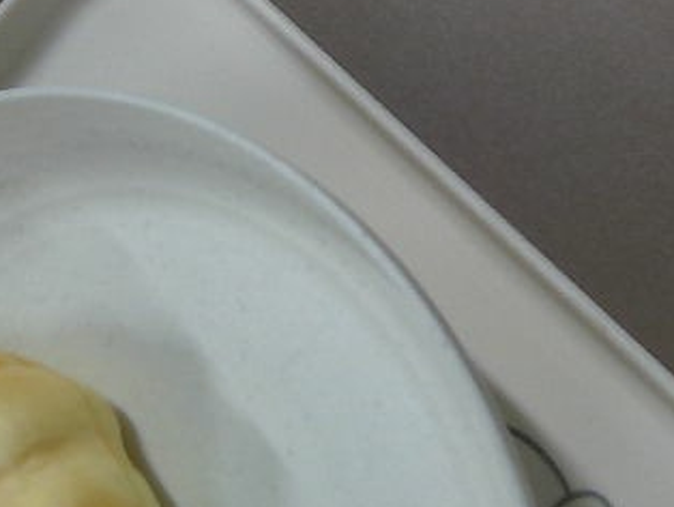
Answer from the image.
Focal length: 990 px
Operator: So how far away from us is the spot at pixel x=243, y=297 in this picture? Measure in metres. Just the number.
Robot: 0.192
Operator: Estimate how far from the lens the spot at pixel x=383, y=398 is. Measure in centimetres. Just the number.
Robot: 17.6
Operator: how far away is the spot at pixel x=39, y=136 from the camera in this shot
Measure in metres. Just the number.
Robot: 0.199
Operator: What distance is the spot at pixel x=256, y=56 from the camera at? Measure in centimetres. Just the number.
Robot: 23.4
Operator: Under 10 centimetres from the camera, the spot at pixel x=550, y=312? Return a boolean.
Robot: False
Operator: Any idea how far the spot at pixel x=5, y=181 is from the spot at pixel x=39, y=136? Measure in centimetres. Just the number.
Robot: 1.7
